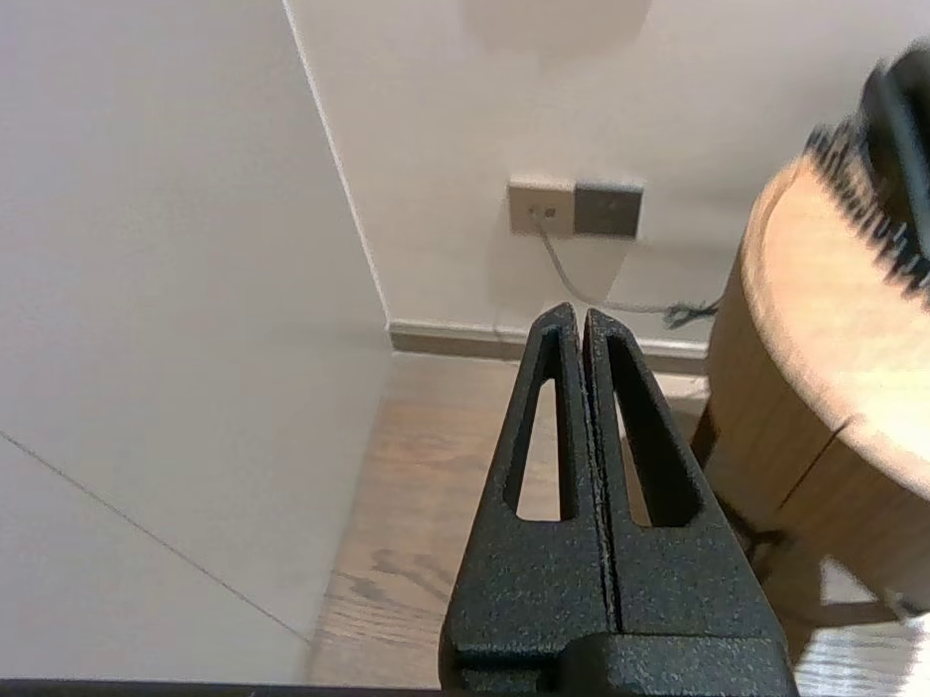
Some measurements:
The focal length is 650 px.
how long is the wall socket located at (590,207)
Looks like 16.9cm.
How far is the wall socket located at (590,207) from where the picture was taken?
Around 83.8cm.
